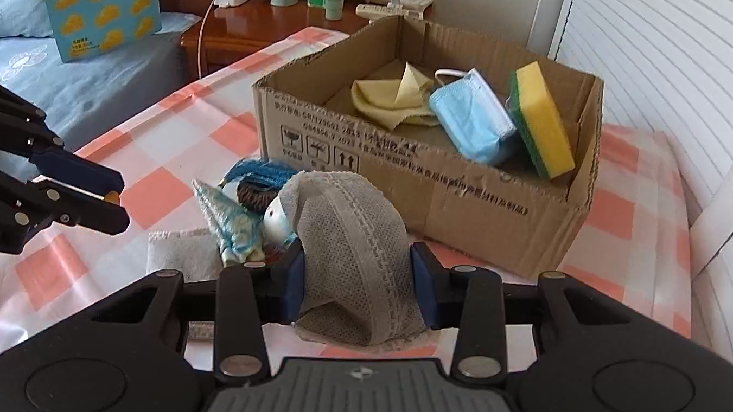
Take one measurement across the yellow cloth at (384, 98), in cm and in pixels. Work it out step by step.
True span ≈ 7.3 cm
Edges: (353, 103), (429, 93)
Span in the image = sqrt((429 - 353)^2 + (103 - 93)^2) = 77 px
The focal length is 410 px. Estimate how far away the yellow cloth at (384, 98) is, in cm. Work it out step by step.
Distance = focal length * true span / span in the image = 410 * 7.3 / 77 = 38.9 cm
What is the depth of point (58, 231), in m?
0.264
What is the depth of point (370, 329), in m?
0.126
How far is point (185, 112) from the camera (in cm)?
40.2
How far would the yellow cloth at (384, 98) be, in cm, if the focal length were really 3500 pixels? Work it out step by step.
Distance = focal length * true span / span in the image = 3500 * 7.3 / 77 = 331.8 cm
